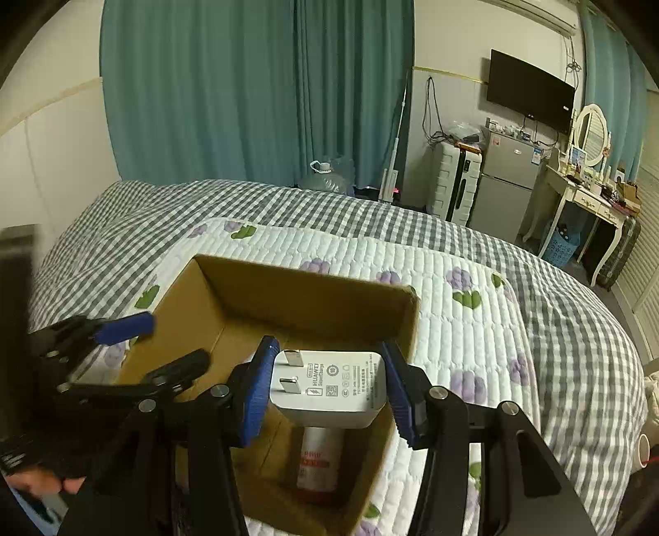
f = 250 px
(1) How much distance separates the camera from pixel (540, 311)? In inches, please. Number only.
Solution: 10.1
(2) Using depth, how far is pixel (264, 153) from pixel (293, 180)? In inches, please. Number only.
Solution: 21.2
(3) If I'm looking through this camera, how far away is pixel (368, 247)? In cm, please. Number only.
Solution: 37.3
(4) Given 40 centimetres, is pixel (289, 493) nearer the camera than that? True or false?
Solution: True
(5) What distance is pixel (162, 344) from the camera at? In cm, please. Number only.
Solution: 20.1
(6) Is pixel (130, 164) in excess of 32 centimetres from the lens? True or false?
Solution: True
